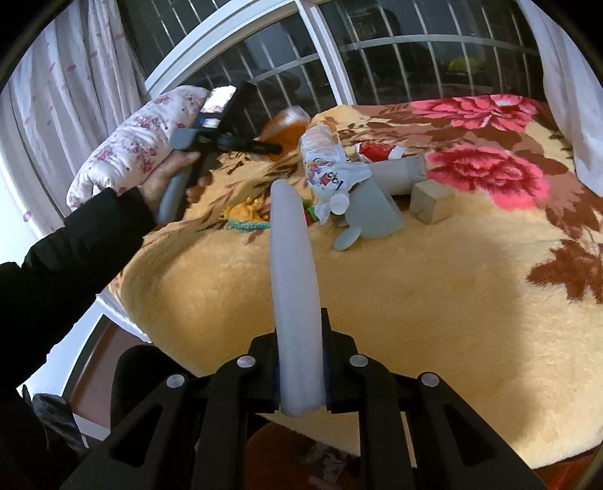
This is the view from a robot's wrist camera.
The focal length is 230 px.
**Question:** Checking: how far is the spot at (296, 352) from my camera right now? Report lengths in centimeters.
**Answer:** 8.2

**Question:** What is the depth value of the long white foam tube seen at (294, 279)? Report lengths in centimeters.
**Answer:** 9.6

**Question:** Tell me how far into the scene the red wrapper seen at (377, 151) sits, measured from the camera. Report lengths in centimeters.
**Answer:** 28.7

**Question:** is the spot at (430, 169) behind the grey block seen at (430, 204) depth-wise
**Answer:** Yes

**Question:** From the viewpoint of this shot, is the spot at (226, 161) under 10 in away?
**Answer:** No

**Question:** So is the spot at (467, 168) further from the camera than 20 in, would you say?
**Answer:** No

